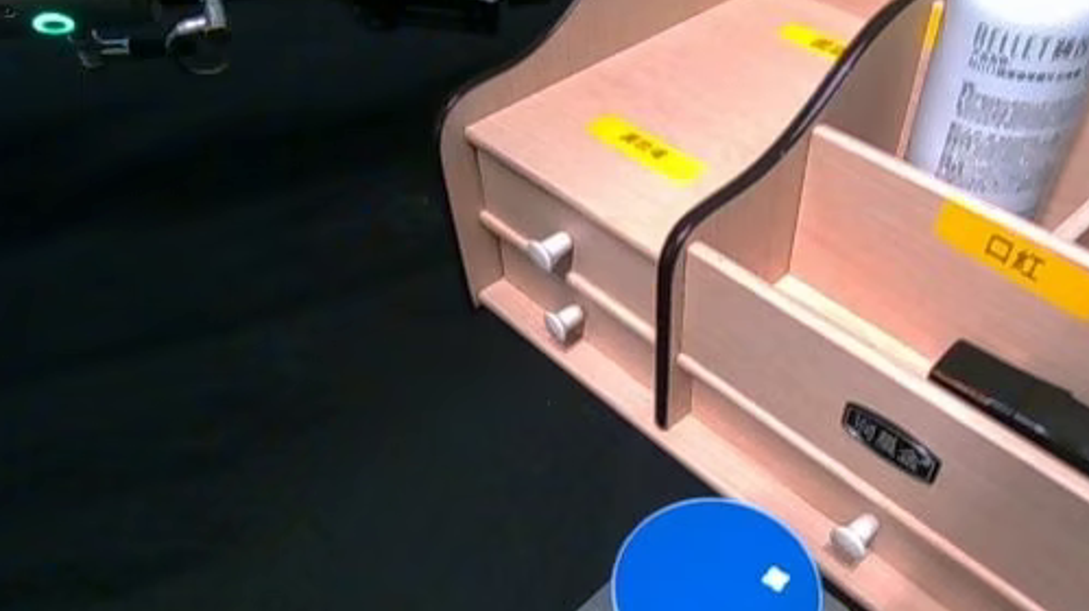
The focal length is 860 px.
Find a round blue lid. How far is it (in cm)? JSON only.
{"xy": [714, 585], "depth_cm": 22.1}
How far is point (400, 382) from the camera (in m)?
0.345
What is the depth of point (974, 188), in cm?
25.2
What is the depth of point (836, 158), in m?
0.268
